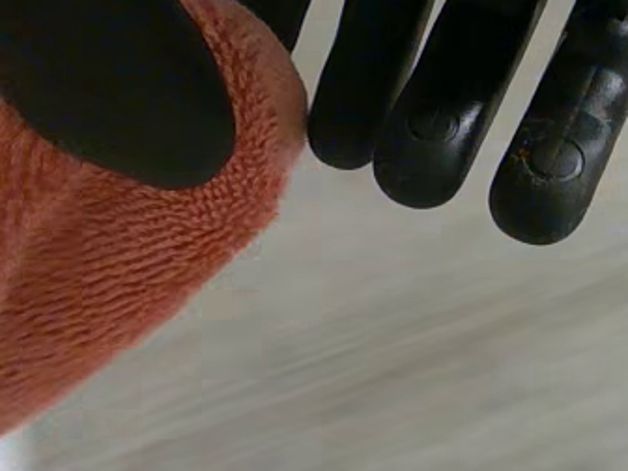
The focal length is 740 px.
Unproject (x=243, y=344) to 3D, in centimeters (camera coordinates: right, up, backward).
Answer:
(-6.3, -9.9, -66.9)

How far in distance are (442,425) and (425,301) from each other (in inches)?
4.23

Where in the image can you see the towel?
(4,342)

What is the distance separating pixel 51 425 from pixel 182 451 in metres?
0.130

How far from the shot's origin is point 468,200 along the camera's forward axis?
684 mm

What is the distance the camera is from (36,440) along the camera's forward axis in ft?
2.198

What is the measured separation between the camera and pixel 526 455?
58.7 centimetres

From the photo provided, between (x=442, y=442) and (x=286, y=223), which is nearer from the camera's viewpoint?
(x=442, y=442)

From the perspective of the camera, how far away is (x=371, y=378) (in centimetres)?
63.5

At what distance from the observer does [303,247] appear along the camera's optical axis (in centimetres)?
69.6

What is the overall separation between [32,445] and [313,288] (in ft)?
0.956

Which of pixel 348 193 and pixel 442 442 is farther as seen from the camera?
pixel 348 193

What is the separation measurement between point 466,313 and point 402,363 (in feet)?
0.232

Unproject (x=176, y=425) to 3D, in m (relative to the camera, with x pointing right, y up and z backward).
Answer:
(-0.121, -0.167, -0.651)

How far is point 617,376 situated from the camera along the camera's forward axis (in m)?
0.597

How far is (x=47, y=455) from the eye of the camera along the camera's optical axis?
66.2 cm

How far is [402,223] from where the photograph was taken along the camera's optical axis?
2.253 ft
